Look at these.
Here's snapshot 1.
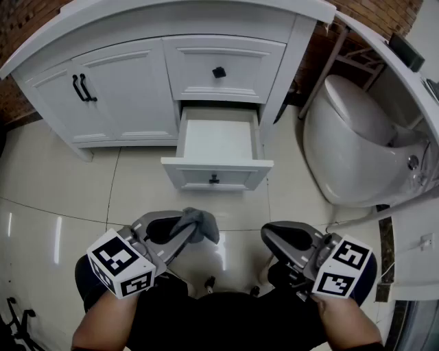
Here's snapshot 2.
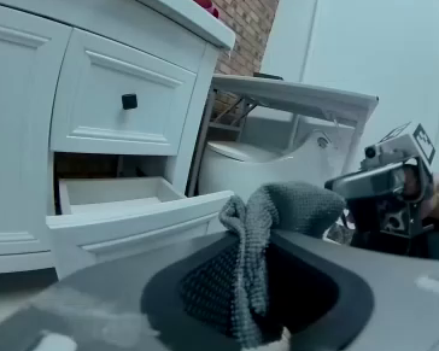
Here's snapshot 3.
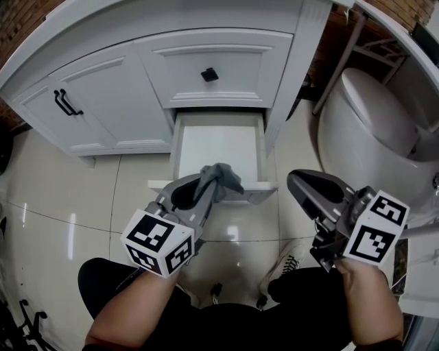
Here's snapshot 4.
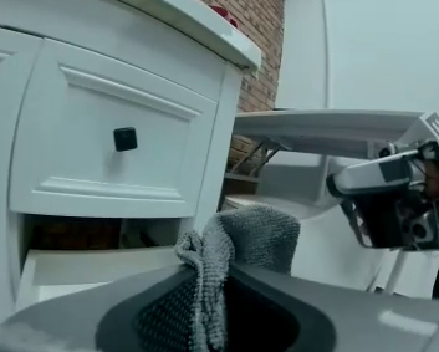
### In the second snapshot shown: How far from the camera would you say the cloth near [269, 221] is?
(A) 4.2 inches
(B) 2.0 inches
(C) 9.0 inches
(A) 4.2 inches

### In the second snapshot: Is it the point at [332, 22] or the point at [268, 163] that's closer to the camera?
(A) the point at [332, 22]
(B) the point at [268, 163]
(B) the point at [268, 163]

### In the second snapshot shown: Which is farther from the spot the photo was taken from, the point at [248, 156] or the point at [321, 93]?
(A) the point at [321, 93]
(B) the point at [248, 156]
(B) the point at [248, 156]

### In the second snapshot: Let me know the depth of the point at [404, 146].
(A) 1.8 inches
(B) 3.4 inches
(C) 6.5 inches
(C) 6.5 inches

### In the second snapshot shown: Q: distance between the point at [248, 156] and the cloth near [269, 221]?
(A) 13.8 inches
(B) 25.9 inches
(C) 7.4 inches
(B) 25.9 inches

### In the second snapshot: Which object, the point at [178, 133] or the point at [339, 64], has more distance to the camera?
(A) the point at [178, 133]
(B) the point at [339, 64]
(B) the point at [339, 64]

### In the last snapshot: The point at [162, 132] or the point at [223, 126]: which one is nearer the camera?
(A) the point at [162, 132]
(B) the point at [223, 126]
(A) the point at [162, 132]

